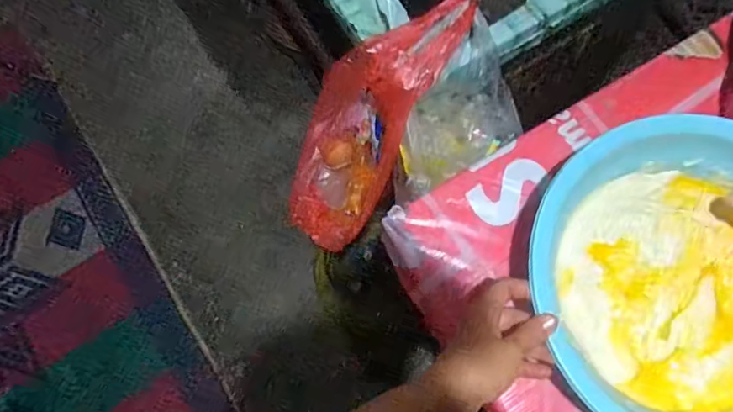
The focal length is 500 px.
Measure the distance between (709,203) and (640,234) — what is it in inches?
3.07

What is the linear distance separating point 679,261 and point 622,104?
181 millimetres

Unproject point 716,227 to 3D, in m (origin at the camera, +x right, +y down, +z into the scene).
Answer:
(0.332, 0.020, 0.452)

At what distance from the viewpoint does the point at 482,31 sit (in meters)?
0.56

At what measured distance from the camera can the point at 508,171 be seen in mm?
517

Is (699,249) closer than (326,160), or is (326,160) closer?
(699,249)

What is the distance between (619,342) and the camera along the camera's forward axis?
43.0cm

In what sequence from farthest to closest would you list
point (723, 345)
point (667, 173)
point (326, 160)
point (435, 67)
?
point (326, 160), point (435, 67), point (667, 173), point (723, 345)

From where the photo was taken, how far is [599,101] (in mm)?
532

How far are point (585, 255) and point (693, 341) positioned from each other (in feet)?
0.39

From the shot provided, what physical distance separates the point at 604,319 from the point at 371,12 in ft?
1.39

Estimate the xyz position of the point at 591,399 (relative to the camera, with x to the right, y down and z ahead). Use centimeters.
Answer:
(17.8, 15.3, 38.0)

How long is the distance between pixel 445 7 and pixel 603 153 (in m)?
0.25

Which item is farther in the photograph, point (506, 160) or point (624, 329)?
point (506, 160)

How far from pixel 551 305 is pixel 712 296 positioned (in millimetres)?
167

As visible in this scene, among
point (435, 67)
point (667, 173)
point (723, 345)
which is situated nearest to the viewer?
point (723, 345)

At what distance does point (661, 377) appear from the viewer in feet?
1.38

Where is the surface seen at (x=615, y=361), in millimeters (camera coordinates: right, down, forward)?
(222, 138, 427)

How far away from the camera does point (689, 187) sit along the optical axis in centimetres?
47.1

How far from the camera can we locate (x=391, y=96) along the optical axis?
1.880 feet

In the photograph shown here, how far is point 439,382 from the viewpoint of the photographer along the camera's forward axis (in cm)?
34.5

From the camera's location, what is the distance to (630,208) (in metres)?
0.47

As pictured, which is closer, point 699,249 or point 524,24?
point 699,249
